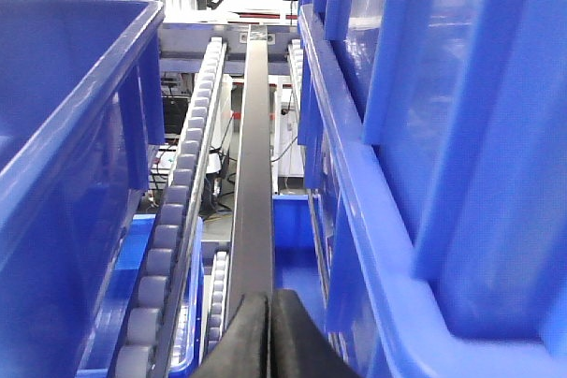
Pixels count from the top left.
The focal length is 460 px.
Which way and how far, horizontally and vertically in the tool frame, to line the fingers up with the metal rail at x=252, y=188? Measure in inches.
You'd move 0.5 inches left and 3.6 inches down.
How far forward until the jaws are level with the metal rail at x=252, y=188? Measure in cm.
Close to 38.6 centimetres.
